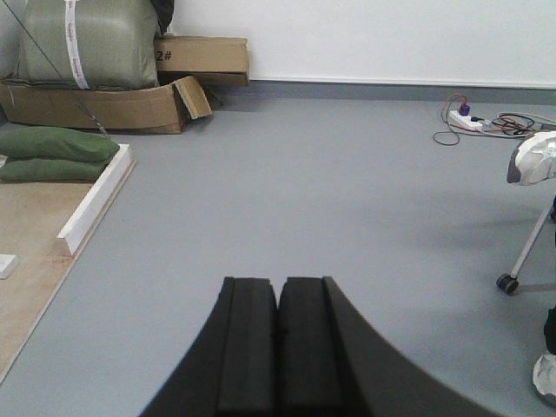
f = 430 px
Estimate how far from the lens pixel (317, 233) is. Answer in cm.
159.2
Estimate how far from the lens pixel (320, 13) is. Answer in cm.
240.8
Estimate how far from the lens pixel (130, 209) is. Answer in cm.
169.0
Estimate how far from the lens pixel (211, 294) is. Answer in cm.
133.1
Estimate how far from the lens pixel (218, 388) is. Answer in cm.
8.6
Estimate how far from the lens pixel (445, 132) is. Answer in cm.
231.7
